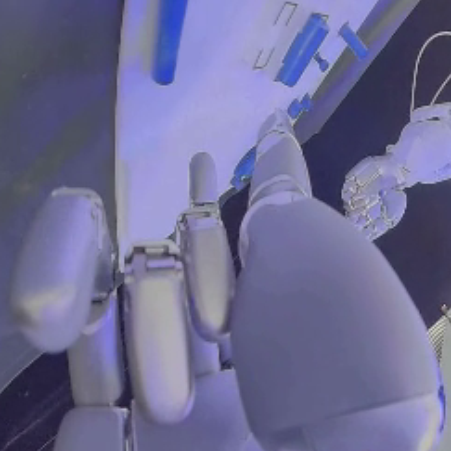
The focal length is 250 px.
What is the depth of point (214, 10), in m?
0.131
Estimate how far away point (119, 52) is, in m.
0.106
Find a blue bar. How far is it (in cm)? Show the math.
Location: (314, 32)
Edge pixels: (283, 82), (322, 16)
Span in pixels = √((322 − 283)² + (82 − 16)²) = 77 px
Real span ≈ 6.1 cm
Distance = focal length × real span ÷ span in pixels = 250 × 6.1 ÷ 77 = 19.8 cm
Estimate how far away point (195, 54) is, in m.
0.149
